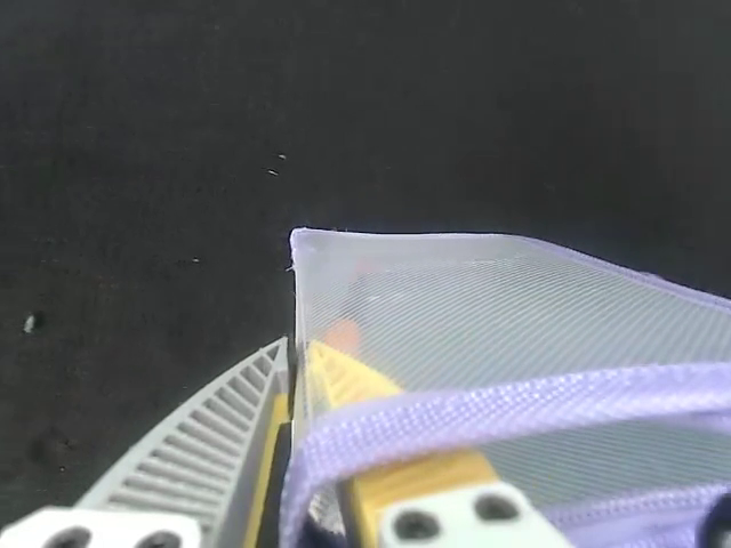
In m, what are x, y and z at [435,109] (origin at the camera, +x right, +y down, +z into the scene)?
(0.045, -0.086, 0.283)

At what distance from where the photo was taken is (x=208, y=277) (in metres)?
0.271

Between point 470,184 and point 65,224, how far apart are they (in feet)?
0.689

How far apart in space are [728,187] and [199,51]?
0.314 m

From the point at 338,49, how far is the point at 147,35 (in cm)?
9.5

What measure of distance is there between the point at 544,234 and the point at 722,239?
0.384ft

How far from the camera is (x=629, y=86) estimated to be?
11.72 inches

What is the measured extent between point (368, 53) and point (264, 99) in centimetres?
6.0

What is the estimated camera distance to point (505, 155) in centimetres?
28.9

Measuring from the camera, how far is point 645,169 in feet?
0.998

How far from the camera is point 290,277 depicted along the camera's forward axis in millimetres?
276

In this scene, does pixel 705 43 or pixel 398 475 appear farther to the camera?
pixel 705 43

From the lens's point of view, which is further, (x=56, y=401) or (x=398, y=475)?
(x=56, y=401)

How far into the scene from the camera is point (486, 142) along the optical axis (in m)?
0.287

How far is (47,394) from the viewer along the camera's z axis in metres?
0.262

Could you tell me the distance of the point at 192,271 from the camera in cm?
26.9

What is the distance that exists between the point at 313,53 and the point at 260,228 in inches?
3.76

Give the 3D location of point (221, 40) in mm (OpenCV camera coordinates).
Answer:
(-67, -115, 264)

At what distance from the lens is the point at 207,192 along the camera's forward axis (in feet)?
0.879

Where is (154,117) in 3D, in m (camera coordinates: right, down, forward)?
(-0.099, -0.076, 0.262)
